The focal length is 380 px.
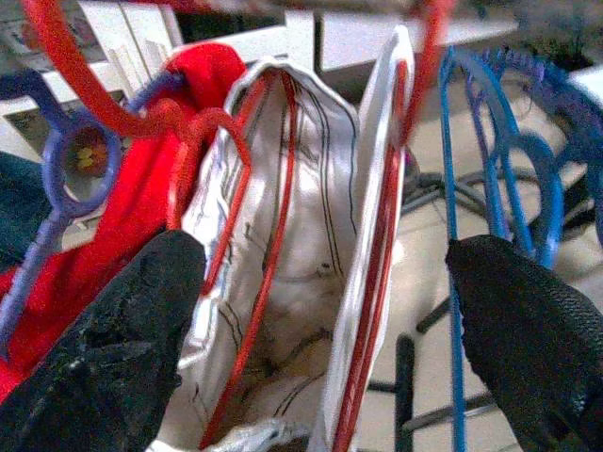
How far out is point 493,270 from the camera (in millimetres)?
82

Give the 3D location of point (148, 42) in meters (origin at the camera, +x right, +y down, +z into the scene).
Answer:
(-0.285, -0.335, 0.720)

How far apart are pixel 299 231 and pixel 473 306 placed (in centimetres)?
18.1

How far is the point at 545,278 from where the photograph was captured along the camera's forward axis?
73 mm

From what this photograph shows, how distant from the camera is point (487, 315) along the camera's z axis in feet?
0.262

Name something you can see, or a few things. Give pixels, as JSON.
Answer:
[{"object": "white shirt", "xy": [301, 312]}]

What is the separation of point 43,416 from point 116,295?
22mm

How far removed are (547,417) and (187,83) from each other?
23.7cm

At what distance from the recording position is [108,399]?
6.2cm

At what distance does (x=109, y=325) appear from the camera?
0.222 feet

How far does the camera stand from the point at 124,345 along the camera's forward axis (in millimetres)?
66

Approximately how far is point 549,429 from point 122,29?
821 mm

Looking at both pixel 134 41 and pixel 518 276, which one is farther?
pixel 134 41

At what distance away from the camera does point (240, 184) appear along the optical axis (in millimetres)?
205

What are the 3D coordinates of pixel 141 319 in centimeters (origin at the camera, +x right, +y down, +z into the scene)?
(-2.9, 1.8, 7.1)

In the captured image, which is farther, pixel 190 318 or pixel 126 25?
pixel 126 25

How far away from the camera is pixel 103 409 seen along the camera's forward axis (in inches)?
2.42
